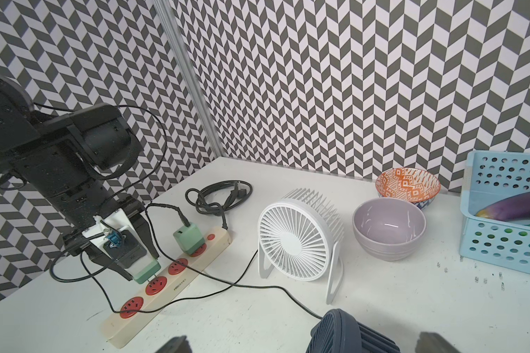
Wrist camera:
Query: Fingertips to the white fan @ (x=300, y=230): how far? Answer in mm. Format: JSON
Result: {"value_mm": 229}
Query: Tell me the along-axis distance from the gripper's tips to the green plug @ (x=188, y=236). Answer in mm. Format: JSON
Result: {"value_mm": 311}
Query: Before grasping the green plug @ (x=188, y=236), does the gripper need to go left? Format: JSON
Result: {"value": true}
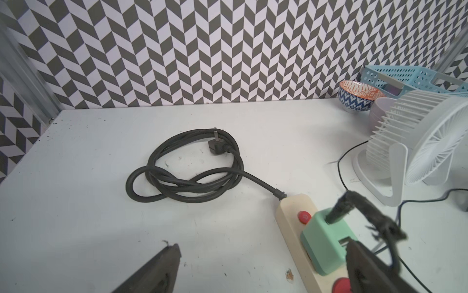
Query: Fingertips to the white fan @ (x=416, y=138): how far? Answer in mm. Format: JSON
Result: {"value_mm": 262}
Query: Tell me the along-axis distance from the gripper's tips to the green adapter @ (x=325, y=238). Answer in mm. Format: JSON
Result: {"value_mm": 33}
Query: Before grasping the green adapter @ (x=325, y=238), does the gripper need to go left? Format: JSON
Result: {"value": false}
